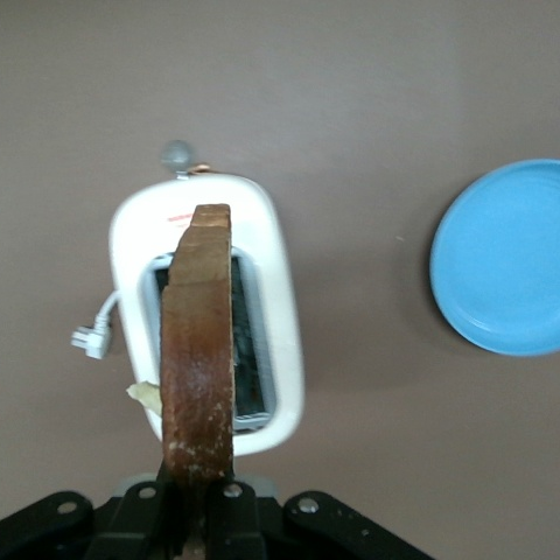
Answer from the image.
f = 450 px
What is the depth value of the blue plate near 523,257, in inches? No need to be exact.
18
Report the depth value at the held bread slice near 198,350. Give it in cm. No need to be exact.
12
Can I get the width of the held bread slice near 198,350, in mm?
20
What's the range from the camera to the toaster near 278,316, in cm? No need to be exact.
34
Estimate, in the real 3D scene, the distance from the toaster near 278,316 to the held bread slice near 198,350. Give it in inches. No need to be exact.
9
